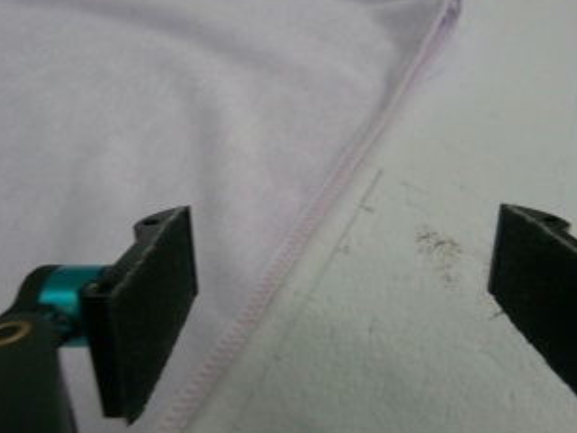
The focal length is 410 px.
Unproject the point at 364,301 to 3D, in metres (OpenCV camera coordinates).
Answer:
(0.027, 0.030, 0.147)

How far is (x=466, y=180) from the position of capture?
0.182 meters

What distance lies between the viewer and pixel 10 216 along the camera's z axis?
0.529 feet

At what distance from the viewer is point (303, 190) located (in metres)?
0.176

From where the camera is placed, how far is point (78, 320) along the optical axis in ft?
0.236

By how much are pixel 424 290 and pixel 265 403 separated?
0.069 metres

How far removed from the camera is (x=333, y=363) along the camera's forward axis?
0.439 ft

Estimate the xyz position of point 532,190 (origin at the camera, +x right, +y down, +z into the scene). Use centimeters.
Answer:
(10.9, -1.2, 18.0)

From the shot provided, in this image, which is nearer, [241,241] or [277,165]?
[241,241]

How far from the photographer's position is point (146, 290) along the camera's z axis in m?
0.078

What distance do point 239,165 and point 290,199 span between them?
1.13 inches

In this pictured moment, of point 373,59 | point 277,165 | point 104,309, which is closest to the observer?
point 104,309

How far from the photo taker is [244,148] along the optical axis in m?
0.188

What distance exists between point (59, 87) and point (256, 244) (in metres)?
0.134

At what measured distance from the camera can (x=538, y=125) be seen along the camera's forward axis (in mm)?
206

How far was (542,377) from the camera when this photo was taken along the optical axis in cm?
13.3

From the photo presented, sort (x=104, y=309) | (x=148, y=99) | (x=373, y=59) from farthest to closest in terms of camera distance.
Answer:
1. (x=373, y=59)
2. (x=148, y=99)
3. (x=104, y=309)

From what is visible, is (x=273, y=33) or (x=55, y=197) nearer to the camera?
(x=55, y=197)

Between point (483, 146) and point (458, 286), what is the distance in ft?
0.264

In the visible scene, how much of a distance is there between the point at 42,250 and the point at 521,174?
20.3 centimetres

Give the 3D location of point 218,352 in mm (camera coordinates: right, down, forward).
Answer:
(-23, 44, 135)

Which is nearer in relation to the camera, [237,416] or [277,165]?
[237,416]

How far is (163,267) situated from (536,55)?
0.848 ft
